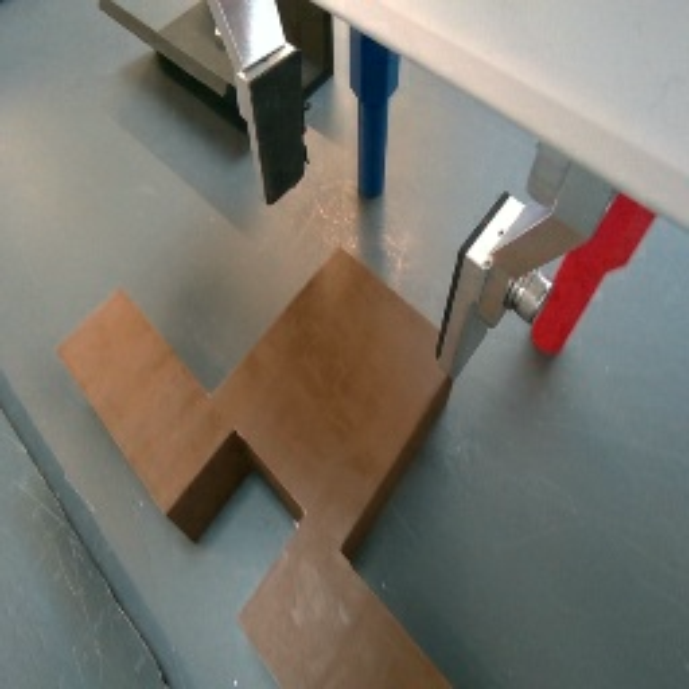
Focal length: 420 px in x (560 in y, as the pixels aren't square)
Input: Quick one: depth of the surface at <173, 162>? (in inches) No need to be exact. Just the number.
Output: 10
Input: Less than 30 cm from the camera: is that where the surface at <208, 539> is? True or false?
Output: True.
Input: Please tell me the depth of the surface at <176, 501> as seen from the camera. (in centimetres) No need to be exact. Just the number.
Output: 13
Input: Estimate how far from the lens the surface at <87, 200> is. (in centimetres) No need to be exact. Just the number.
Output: 24
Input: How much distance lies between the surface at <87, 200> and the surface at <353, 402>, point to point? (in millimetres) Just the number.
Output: 191
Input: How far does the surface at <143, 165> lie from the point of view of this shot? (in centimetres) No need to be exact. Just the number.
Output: 25
